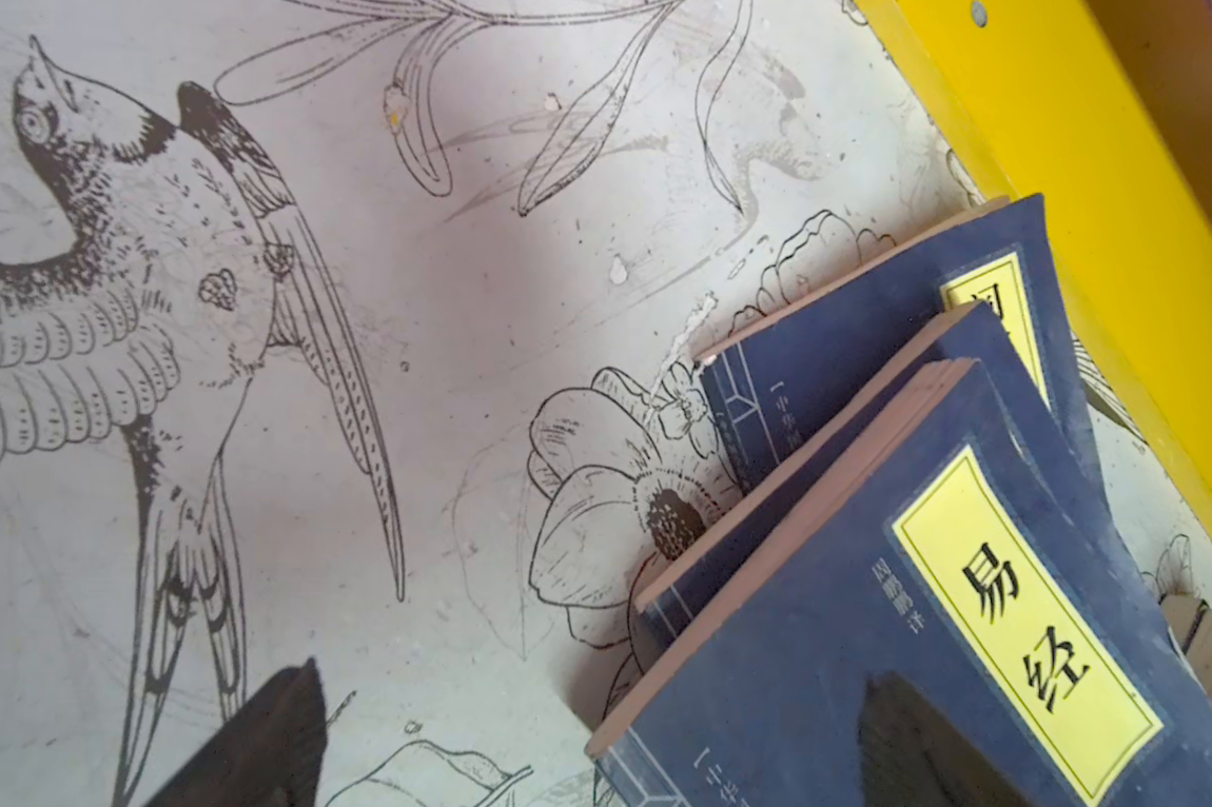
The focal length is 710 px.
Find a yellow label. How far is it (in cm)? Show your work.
Location: (1053, 668)
Edges: (929, 487), (1123, 768)
Size in the image = √((1123 − 929)² + (768 − 487)²) = 341 px
Actual size ≈ 8.9 cm
Distance from the camera = focal length × actual size / size in the image = 710 × 8.9 / 341 = 18.5 cm
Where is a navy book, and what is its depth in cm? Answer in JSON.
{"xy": [926, 579], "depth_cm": 18.1}
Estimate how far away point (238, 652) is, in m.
0.138
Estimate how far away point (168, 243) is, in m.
0.140
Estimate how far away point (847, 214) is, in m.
0.233
